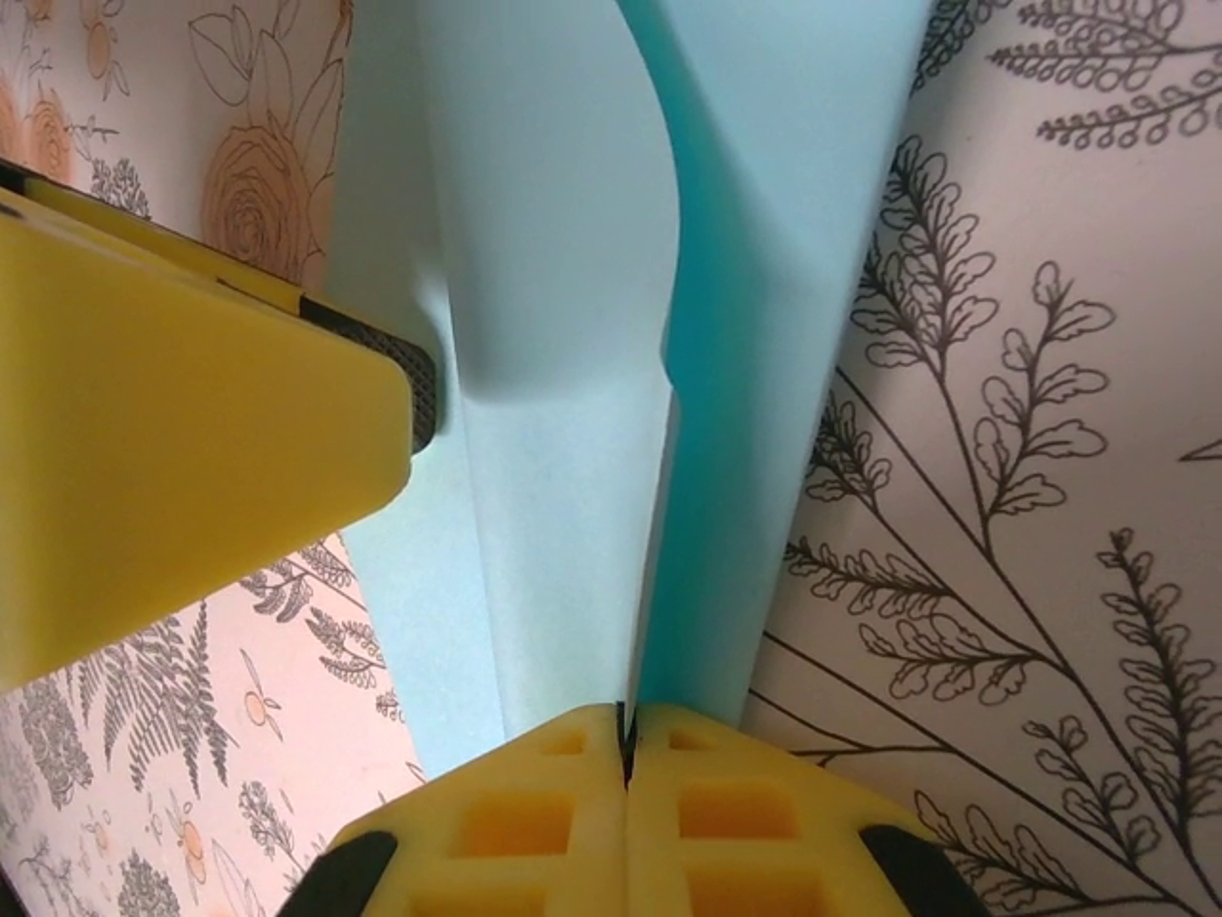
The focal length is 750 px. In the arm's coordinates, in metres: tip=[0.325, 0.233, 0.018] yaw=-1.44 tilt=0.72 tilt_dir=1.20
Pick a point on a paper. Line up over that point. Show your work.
Paper: at (995, 639)
Going straight down, the gripper lands at: (654, 723)
Gap right in the picture ≈ 0.040 m
Gap up in the picture ≈ 0.020 m
Picture right, in the arm's axes = (cos(yaw), sin(yaw)) = (cos(-1.44), sin(-1.44)) = (0.130, -0.991)
Picture up, in the arm's axes = (-sin(yaw), cos(yaw)) = (0.991, 0.130)
Move = gap right × picture right + gap up × picture up = 0.040 × (0.130, -0.991) + 0.020 × (0.991, 0.130) = (0.025, -0.037) m
Goal = tip + move = (0.325, 0.233) + (0.025, -0.037) = (0.350, 0.196) m
Distance to move = √(0.025² + (-0.037)²) = 0.045 m
Lined up before moving (within 0.02 m)? 0.045 ≥ 0.02, so no
